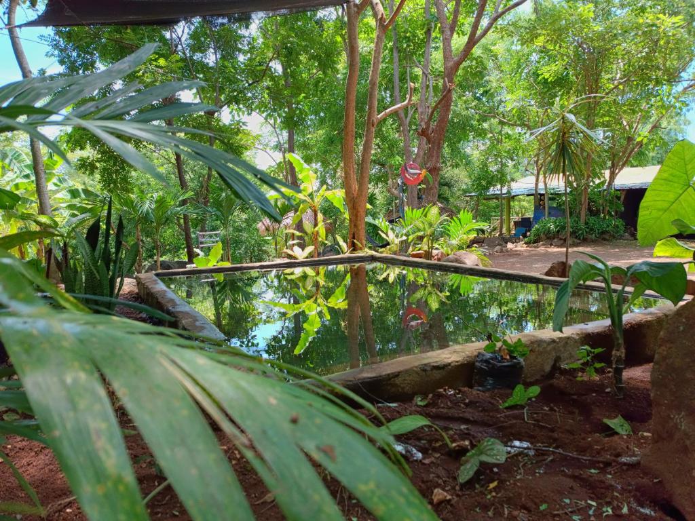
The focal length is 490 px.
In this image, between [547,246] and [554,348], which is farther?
[547,246]

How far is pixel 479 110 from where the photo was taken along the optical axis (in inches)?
617

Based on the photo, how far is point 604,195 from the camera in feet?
44.9

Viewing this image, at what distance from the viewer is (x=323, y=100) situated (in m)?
13.5

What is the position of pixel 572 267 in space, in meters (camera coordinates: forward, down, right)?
(1.79, 0.03, 0.83)

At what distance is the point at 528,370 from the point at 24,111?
2185 millimetres

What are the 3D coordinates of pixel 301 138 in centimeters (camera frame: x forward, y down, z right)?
(1806, -452, -173)

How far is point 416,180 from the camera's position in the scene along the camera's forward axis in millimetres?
8352

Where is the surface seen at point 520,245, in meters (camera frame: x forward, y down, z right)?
(14.37, -0.45, 5.10)

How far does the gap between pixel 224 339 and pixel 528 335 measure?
1672mm

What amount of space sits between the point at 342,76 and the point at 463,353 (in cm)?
1643

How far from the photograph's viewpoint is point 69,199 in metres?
8.42

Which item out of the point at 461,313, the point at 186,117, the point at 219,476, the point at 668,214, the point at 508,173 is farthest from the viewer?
the point at 508,173

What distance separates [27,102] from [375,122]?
716cm

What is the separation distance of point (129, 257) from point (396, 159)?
14031 mm

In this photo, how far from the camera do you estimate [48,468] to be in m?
1.51

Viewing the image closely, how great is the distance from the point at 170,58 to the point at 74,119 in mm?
7744

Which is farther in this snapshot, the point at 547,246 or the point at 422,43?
the point at 547,246

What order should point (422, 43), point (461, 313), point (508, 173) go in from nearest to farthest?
point (461, 313)
point (422, 43)
point (508, 173)

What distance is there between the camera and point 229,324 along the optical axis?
11.8 ft

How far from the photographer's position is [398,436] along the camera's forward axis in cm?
161

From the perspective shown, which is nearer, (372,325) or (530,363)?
(530,363)

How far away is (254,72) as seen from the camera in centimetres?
872
